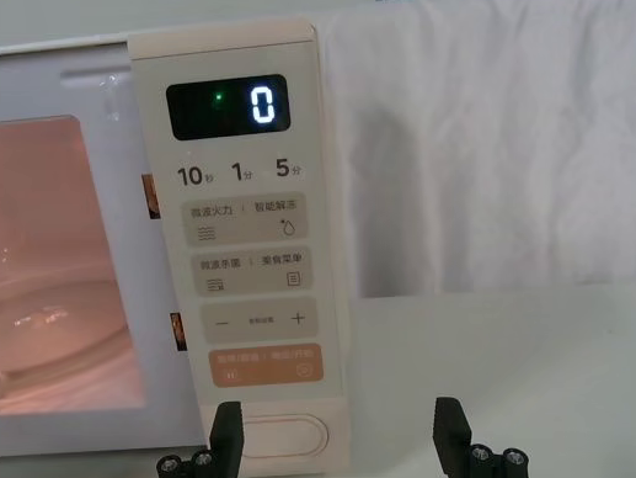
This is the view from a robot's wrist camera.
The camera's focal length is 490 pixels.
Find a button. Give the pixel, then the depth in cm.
column 282, row 436, 26.5 cm
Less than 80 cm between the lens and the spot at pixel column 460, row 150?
Yes
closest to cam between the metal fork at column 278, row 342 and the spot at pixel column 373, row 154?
The camera can't see the metal fork from here.
